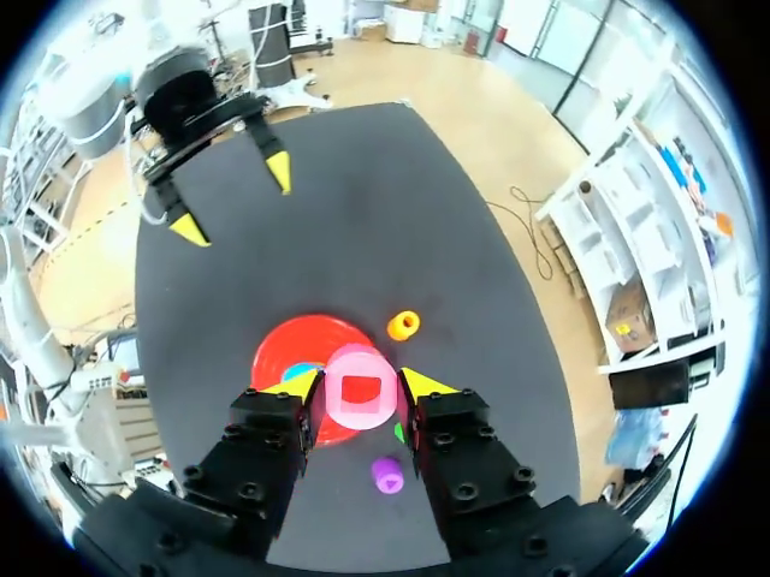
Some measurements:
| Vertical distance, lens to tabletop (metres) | 0.341 |
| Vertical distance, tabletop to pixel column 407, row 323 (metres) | 0.044 |
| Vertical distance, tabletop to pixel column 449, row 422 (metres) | 0.258 |
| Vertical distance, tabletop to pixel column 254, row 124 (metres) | 0.207 |
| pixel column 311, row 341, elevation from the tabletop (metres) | 0.024 |
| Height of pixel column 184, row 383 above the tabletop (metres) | 0.000 |
